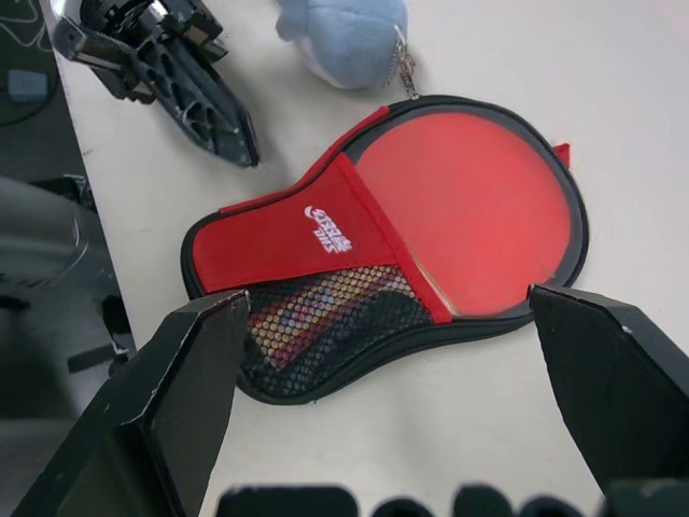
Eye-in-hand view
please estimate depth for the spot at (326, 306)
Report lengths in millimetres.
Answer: 244 millimetres from the camera.
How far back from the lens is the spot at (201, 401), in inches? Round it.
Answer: Estimated at 3 inches.
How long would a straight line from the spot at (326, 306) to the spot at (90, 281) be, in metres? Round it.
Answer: Around 0.34 metres, point to point.
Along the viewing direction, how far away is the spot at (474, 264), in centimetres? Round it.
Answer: About 28 centimetres from the camera.
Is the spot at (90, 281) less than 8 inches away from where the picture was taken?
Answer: no
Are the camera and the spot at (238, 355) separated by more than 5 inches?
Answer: no
